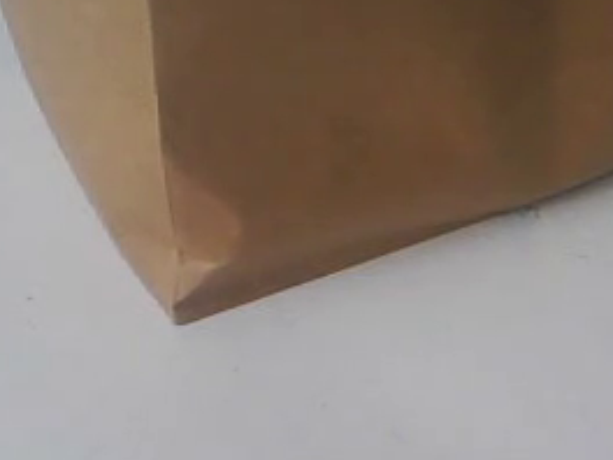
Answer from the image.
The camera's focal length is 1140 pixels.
**Distance of the spot at [63, 235] from the lens (cm)?**
37.2 cm

**Please verify whether the lens is less than 40 cm from the bag at [386, 10]. Yes or no?**
yes

**Depth of the spot at [284, 238] from the viewer (cm)?**
32.3 cm

**Roughly how far is the spot at [565, 22] from the bag at [386, 10] in the actual scene (cm)?**
6.0 cm

